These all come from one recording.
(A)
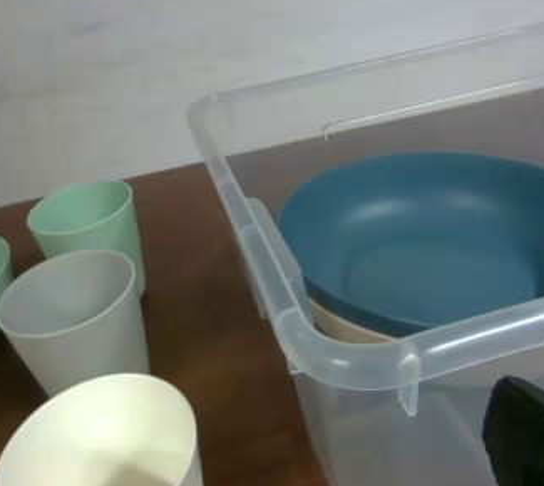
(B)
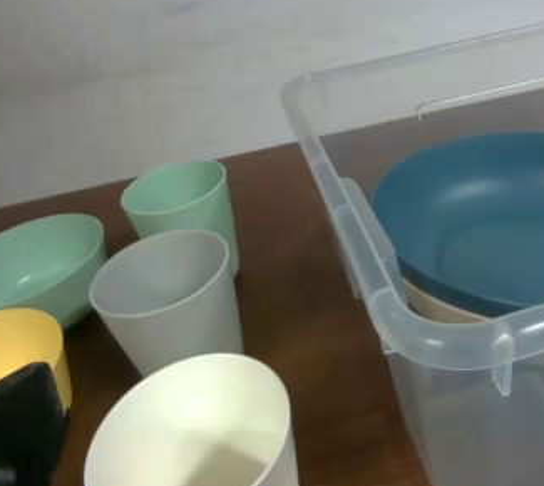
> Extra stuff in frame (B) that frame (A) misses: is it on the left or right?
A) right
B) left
B) left
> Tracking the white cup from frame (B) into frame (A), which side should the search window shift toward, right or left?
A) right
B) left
B) left
